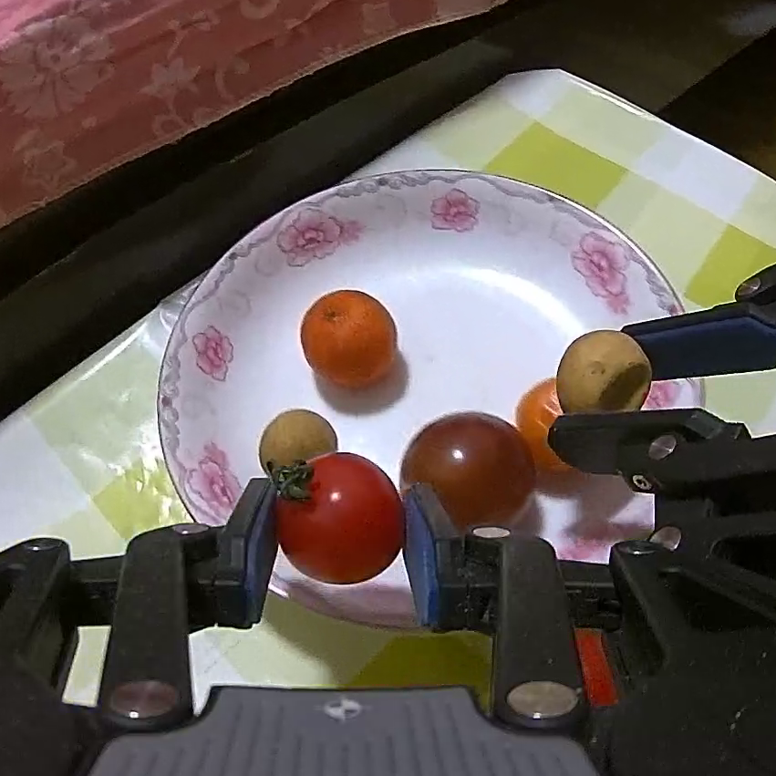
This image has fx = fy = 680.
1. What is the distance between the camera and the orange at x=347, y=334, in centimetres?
Estimated at 23.1 centimetres.
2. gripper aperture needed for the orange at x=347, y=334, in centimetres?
About 3.3 centimetres, judging by the image.
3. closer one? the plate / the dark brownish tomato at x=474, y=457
The dark brownish tomato, it seems.
